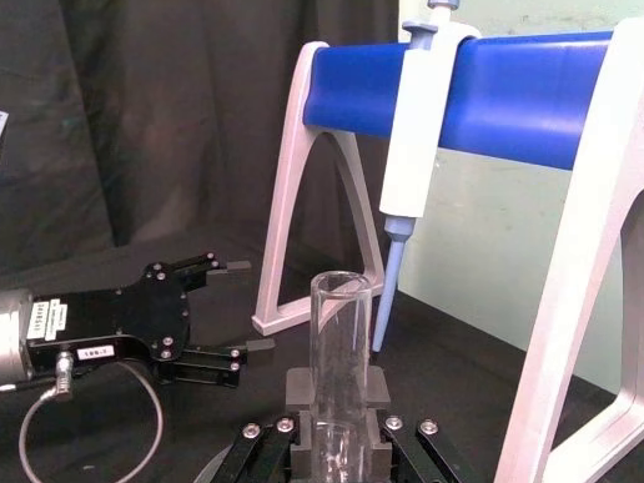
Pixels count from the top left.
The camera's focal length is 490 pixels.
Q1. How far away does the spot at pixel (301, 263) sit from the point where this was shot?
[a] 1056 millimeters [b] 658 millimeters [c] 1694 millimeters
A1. b

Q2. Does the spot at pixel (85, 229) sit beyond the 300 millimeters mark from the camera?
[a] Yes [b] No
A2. a

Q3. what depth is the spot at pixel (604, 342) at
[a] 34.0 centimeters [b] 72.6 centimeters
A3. b

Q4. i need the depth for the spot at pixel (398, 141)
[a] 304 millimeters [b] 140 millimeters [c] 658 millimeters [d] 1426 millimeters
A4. a

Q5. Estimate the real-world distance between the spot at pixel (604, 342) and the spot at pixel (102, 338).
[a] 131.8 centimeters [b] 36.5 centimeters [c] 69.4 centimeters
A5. c

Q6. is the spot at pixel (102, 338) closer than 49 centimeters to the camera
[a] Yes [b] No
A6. a

